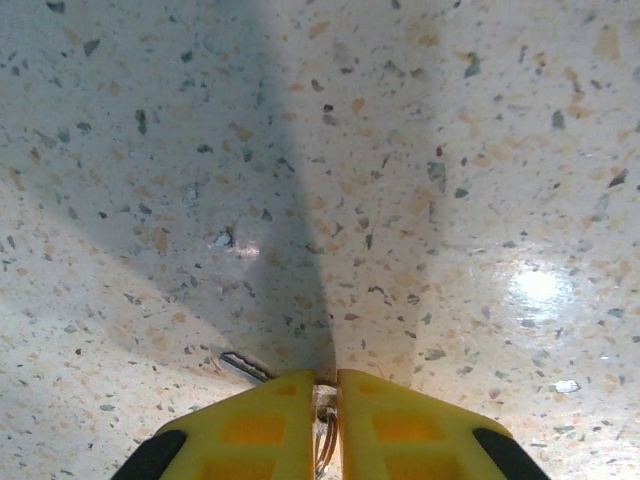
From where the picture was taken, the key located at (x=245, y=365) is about 0.095 m away.
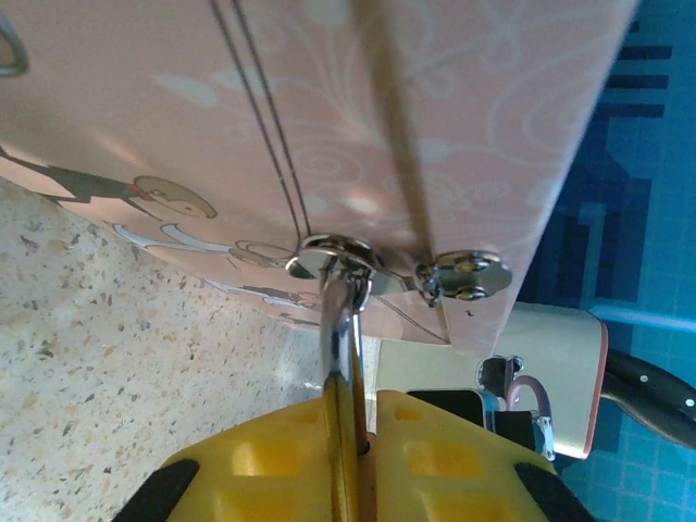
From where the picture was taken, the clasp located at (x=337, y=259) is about 0.069 m away.
